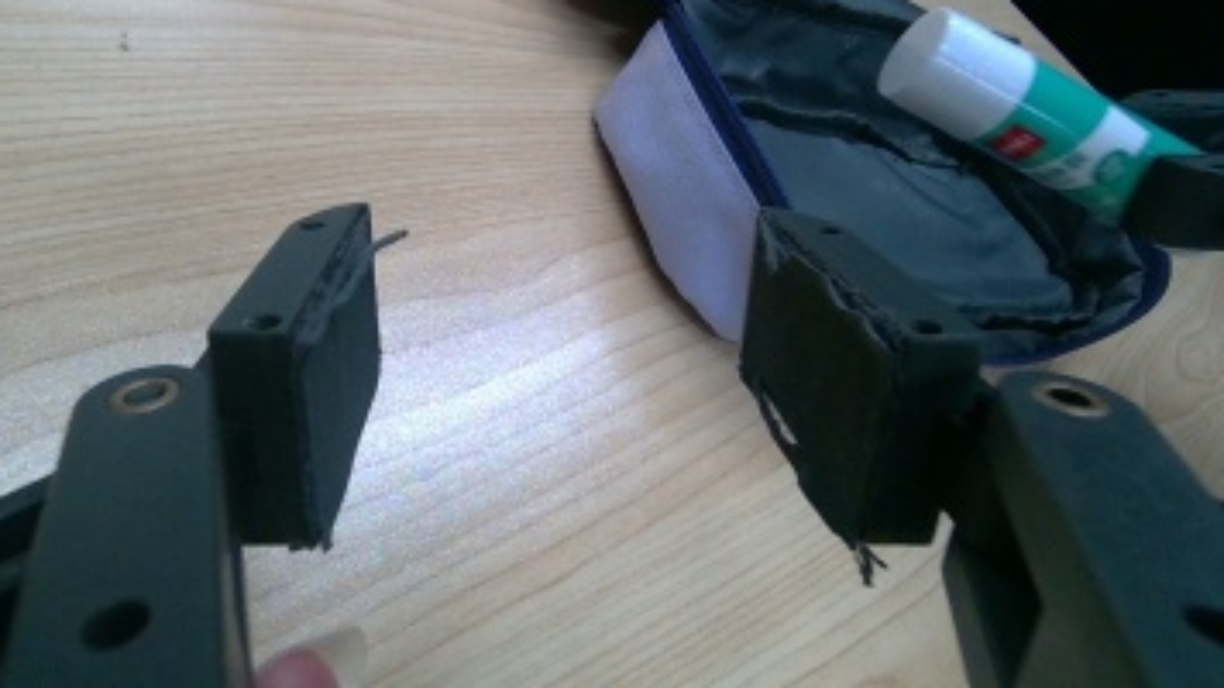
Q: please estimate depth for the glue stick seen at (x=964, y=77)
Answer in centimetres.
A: 18.5
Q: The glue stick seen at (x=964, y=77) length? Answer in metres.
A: 0.070
